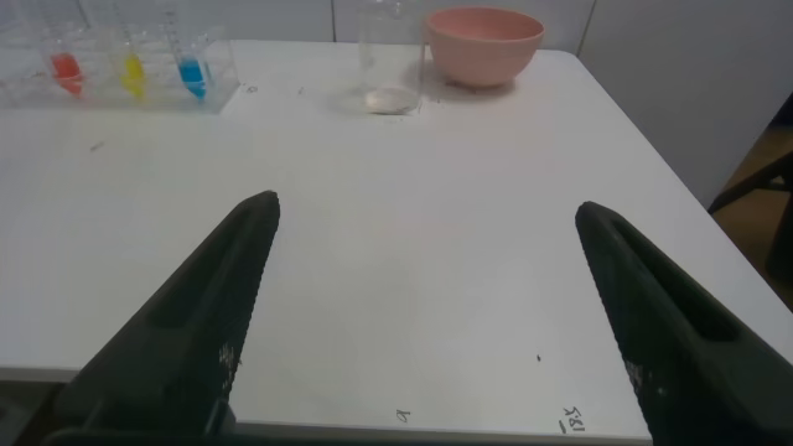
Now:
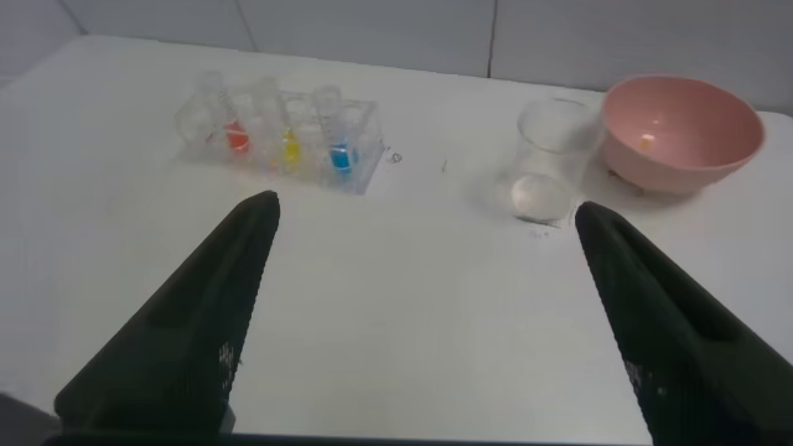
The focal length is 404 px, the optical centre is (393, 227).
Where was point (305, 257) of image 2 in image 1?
[154, 157]
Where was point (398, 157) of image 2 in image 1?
[254, 89]
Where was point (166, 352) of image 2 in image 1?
on the gripper
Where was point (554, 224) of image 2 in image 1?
[407, 114]
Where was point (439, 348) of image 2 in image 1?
[309, 199]
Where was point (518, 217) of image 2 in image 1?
[374, 112]
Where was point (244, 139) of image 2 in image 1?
[75, 68]
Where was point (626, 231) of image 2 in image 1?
on the gripper
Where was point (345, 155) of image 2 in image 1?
[195, 65]
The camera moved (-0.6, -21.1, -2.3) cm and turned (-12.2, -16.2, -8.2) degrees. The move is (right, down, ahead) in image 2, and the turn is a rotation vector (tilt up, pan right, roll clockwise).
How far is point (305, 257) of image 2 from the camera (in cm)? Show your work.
Same point in image 1: (154, 157)
Lens distortion: small
Without the rotation = (154, 157) rotated by (12.2, 16.2, 8.2) degrees = (296, 52)
Parallax in y = 52 − 257 = -205 px
Pixels from centre = 52 − 227 = -175 px
Depth = (focal length × move down − pixels from centre × move ahead) ÷ parallax = (404 × (-21.1) − (-175) × (-2.3)) ÷ (-205) = (-8524.4 − 402.5) ÷ (-205) = -8926.9 ÷ (-205) = 43.5 cm
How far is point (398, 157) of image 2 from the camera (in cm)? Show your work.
Same point in image 1: (254, 89)
Lens distortion: small
Without the rotation = (254, 89) rotated by (12.2, 16.2, 8.2) degrees = (394, -18)
Parallax in y = -18 − 157 = -175 px
Pixels from centre = -18 − 227 = -245 px
Depth = (focal length × move down − pixels from centre × move ahead) ÷ parallax = (404 × (-21.1) − (-245) × (-2.3)) ÷ (-175) = (-8524.4 − 563.5) ÷ (-175) = -9087.9 ÷ (-175) = 51.9 cm
